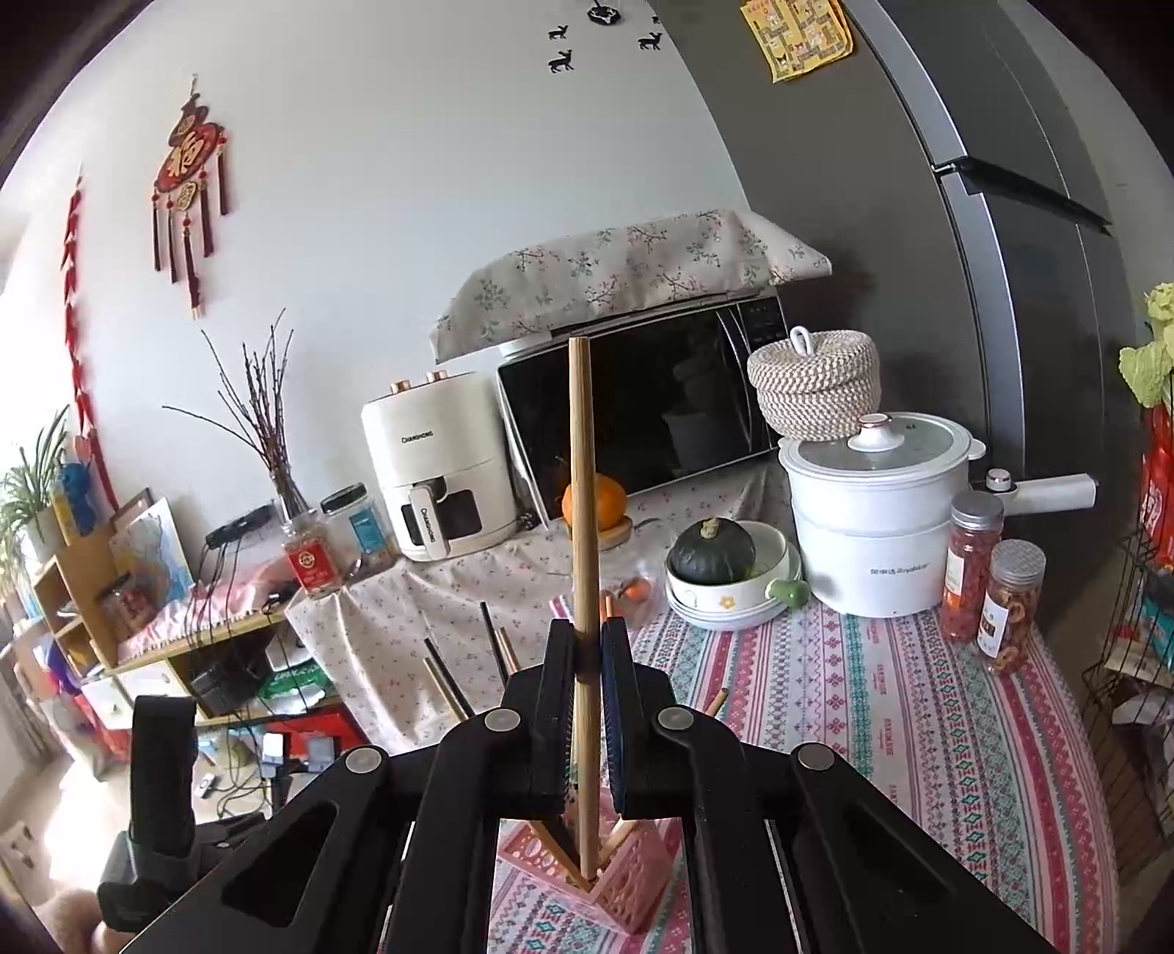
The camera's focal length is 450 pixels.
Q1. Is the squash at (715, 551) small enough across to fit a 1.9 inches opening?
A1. no

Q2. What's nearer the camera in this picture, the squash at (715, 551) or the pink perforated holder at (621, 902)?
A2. the pink perforated holder

